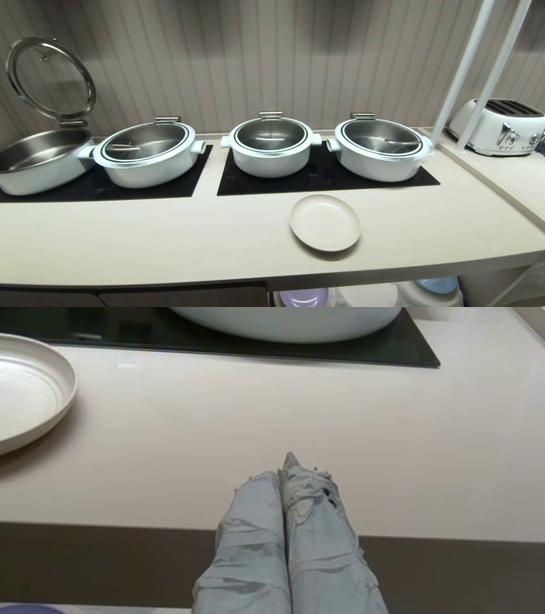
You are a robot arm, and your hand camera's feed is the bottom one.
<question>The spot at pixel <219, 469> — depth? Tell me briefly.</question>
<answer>From where the picture was taken, the spot at pixel <219, 469> is about 44.3 cm away.</answer>
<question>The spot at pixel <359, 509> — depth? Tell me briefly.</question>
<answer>From where the picture was taken, the spot at pixel <359, 509> is about 42.2 cm away.</answer>
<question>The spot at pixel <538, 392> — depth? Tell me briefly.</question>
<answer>From where the picture was taken, the spot at pixel <538, 392> is about 60.6 cm away.</answer>
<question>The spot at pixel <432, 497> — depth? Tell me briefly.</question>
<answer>From where the picture was taken, the spot at pixel <432, 497> is about 44.4 cm away.</answer>
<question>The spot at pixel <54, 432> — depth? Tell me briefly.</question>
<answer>From where the picture was taken, the spot at pixel <54, 432> is about 45.6 cm away.</answer>
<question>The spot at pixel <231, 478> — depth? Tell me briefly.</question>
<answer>From where the picture was taken, the spot at pixel <231, 478> is about 43.7 cm away.</answer>
